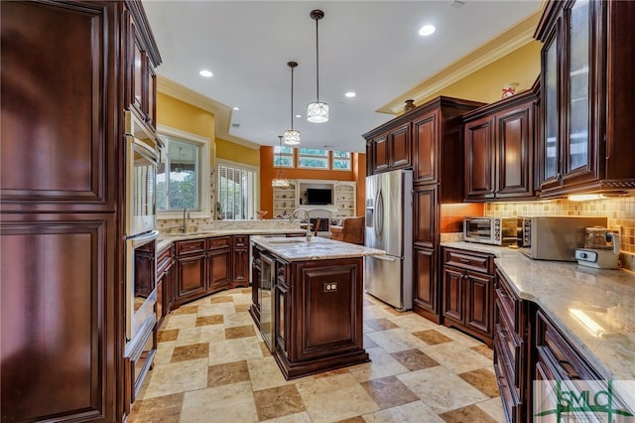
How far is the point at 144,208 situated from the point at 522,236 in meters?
3.33

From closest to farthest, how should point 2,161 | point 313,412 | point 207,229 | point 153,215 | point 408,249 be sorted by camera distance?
point 2,161
point 313,412
point 153,215
point 408,249
point 207,229

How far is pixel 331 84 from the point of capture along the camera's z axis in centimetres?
469

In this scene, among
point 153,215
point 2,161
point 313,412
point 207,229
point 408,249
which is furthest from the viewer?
point 207,229

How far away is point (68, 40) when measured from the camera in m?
1.56

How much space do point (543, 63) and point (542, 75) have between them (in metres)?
0.08

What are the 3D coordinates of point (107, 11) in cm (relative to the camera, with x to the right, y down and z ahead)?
(-111, -106, 161)

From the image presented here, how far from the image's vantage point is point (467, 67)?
3.96m

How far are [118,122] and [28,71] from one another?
0.43m

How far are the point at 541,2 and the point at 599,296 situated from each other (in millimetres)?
2811

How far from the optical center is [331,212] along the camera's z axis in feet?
40.7

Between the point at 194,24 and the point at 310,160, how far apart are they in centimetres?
911

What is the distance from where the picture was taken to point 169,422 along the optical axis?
1.82 m

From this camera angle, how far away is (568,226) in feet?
7.20

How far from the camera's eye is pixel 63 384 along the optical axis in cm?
157

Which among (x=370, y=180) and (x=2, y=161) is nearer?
(x=2, y=161)

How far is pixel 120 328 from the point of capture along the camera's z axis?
1.66 meters

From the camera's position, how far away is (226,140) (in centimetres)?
832

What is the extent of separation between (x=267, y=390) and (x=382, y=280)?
91.6 inches

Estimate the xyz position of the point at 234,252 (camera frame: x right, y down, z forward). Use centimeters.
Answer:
(-132, 66, 486)

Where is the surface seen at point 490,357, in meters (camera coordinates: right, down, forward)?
(1.49, 1.26, 2.62)

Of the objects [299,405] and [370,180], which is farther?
[370,180]

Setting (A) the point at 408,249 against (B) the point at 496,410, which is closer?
(B) the point at 496,410
